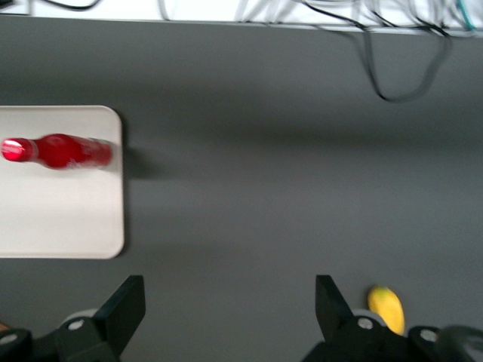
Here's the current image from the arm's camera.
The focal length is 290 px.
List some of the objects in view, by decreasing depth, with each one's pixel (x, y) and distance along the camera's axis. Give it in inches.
- white tray: [44, 213], 20.2 in
- yellow mango: [383, 301], 19.2 in
- red bottle: [59, 151], 14.9 in

